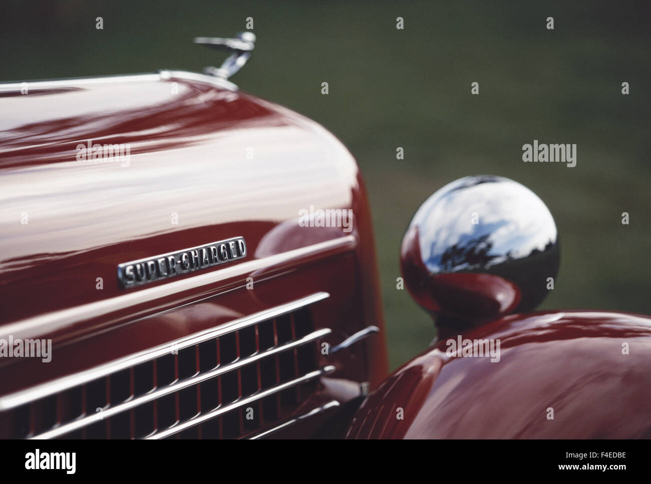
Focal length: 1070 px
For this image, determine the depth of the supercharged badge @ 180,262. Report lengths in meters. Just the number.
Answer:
1.36
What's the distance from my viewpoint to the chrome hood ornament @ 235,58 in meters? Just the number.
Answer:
1.84
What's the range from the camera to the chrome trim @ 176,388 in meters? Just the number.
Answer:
1.35
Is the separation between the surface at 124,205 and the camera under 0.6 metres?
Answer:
No
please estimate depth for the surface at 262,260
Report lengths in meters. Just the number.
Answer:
1.48
